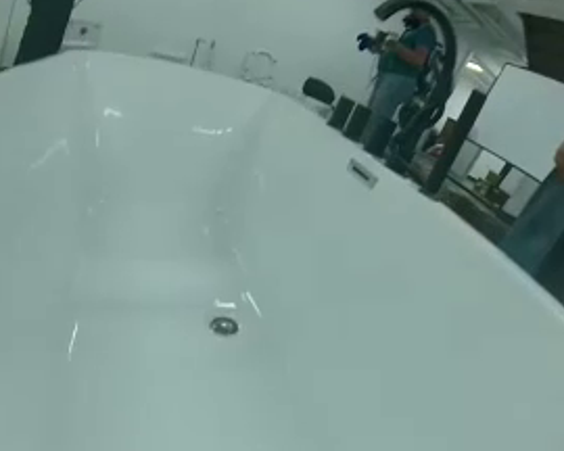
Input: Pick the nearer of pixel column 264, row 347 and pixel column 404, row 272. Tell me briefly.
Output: It looks like pixel column 404, row 272 is nearer.
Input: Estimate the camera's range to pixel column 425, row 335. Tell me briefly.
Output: Maybe 42.1cm.
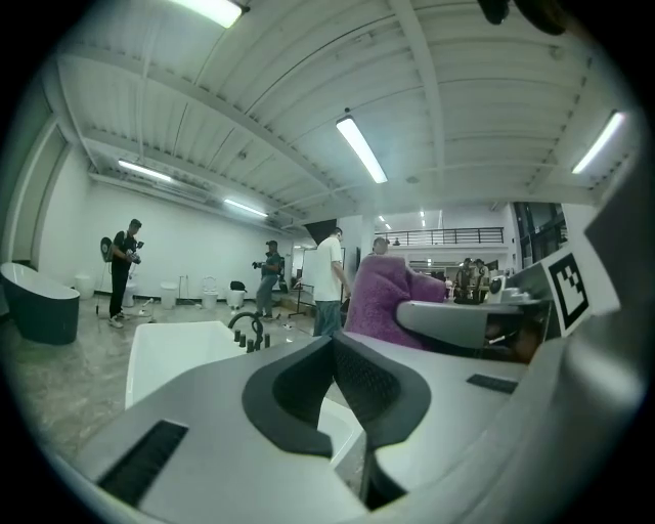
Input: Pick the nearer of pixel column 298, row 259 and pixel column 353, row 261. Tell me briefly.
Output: It looks like pixel column 353, row 261 is nearer.
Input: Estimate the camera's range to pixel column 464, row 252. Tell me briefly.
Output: Maybe 627.8cm.
